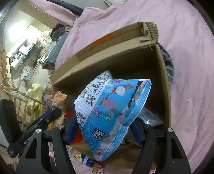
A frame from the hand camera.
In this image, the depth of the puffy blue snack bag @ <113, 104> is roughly 8.1 cm.
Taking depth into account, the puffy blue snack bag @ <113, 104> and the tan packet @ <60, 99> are 12.8 cm apart.
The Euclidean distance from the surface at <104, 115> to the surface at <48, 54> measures 60.7 cm.
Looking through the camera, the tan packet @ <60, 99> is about 15.8 cm away.
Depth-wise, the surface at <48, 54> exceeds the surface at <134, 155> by 34.2 cm.
